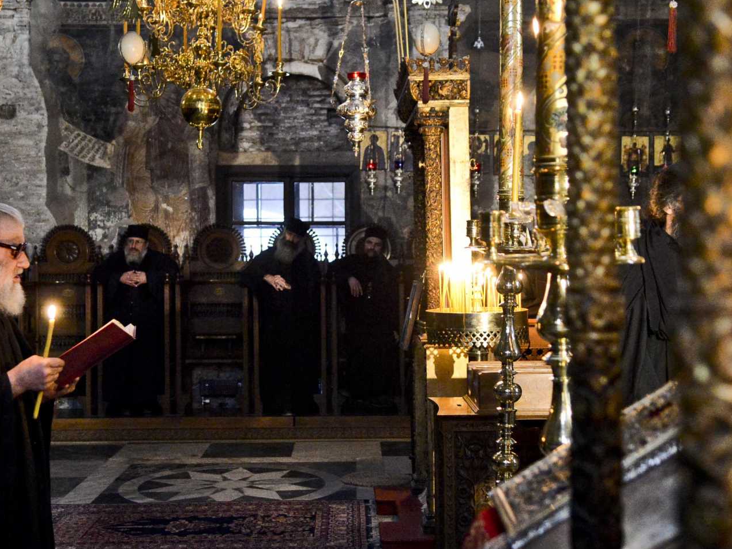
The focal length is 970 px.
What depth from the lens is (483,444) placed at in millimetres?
3716

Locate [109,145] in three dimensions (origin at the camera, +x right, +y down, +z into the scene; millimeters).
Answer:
(-3472, -1746, 13065)

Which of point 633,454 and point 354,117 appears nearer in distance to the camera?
point 633,454

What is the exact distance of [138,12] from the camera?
9.28 m

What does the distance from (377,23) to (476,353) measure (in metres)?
9.03

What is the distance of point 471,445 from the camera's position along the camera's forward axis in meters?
3.71

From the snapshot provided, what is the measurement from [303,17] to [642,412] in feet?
40.6

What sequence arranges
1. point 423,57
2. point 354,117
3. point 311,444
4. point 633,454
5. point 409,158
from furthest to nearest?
1. point 409,158
2. point 354,117
3. point 311,444
4. point 423,57
5. point 633,454

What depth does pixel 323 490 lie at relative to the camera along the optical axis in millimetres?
6497

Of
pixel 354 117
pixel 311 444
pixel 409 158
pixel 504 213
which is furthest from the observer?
pixel 409 158

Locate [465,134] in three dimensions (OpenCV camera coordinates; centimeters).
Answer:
(55, -77, 536)

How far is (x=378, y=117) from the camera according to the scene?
1308cm

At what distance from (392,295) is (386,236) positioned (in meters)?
0.64

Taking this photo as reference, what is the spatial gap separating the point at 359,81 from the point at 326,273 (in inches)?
83.3

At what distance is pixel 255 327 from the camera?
9.01m

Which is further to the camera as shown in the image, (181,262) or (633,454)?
(181,262)

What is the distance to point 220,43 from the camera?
30.4 feet

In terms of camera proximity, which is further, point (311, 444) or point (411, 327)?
point (311, 444)

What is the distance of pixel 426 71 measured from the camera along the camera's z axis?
5362 millimetres

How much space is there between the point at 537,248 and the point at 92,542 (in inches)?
141

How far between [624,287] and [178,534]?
2767mm

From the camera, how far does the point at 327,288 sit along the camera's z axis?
9220 millimetres

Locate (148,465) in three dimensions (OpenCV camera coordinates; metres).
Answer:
(-1.67, 1.47, 7.38)
